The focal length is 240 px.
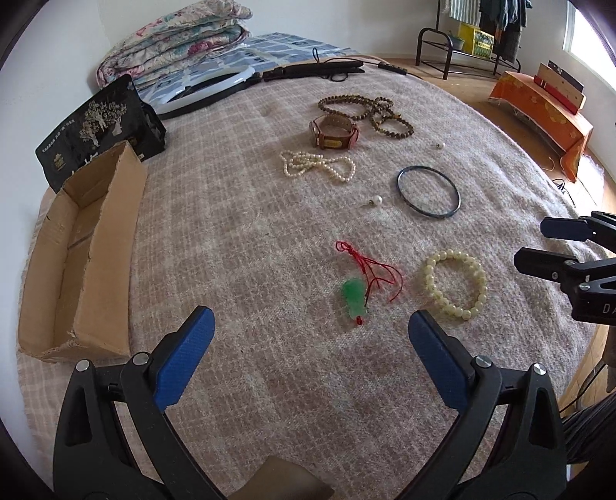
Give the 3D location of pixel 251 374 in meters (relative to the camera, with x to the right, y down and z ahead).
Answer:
(-0.039, 0.089, 0.139)

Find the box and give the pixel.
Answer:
(83,246)

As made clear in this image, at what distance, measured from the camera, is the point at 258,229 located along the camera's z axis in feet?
0.656

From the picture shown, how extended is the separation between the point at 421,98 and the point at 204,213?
1.273 ft

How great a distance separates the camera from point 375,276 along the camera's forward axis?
0.170 metres

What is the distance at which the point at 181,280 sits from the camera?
17.8cm

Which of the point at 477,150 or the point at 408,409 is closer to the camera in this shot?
the point at 408,409

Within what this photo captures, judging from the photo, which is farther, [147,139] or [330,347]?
[147,139]

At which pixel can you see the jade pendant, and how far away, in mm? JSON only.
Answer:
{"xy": [354, 297], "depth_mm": 163}

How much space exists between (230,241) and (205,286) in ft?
0.145

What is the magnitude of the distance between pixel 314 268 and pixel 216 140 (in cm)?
23.3

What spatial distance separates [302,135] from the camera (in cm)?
27.3

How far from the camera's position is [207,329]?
0.101 meters

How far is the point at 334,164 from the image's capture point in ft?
0.779

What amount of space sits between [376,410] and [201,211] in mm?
227

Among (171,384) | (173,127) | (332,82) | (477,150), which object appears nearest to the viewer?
(171,384)

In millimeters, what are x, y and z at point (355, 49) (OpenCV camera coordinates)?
(367, -1505, 1370)

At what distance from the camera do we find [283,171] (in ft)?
0.772

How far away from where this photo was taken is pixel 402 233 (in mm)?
188
